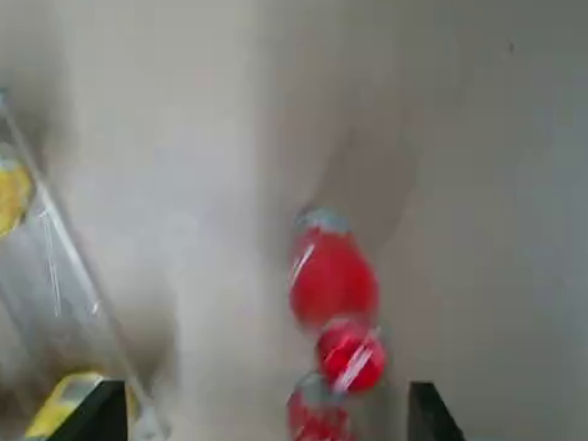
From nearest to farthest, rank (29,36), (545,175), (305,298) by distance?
(305,298) < (29,36) < (545,175)

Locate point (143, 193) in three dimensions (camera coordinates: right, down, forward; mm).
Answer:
(-114, -20, 368)

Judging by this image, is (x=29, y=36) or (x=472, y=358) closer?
(x=29, y=36)

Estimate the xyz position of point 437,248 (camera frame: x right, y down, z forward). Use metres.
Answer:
(0.114, 0.022, 0.382)

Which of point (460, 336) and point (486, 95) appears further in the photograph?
point (460, 336)

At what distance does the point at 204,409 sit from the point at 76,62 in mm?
293

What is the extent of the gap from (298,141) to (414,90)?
0.092m

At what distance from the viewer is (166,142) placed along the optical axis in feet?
1.177

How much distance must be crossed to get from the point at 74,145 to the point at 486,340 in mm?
363

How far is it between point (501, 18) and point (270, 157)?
0.191 meters

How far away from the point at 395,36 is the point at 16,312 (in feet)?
1.190

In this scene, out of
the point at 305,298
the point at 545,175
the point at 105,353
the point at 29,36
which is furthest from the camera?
the point at 105,353

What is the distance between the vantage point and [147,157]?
36.1cm

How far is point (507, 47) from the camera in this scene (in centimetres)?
34.8

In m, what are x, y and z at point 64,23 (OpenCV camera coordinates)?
(-0.160, -0.137, 0.338)

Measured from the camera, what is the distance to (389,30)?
34.3cm

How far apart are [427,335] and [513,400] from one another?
10.3 cm

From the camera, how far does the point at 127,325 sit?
393 millimetres

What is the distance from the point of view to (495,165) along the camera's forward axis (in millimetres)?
367

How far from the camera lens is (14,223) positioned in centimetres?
35.4

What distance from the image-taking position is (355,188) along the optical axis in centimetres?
36.9

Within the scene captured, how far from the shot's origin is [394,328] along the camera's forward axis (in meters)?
0.397

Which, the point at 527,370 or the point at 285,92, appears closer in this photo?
the point at 285,92
